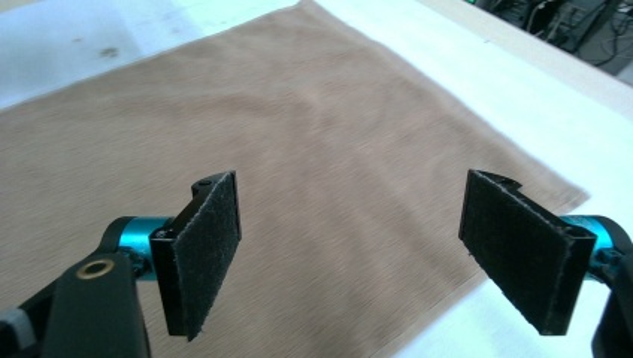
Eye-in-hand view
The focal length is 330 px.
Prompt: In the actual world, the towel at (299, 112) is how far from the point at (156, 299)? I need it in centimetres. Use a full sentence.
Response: The 3D distance between the towel at (299, 112) and the point at (156, 299) comes to 17.7 centimetres.

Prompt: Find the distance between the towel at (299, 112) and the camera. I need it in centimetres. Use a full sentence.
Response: The distance from the camera to the towel at (299, 112) is 28.2 centimetres.

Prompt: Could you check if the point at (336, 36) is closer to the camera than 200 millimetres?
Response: no

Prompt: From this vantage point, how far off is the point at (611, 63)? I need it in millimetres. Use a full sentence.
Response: The point at (611, 63) lies at roughly 1337 millimetres from the camera.

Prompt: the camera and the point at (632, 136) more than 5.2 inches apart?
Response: yes

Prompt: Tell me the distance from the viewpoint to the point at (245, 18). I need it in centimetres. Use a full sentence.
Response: From where the picture was taken, the point at (245, 18) is about 37.8 centimetres away.

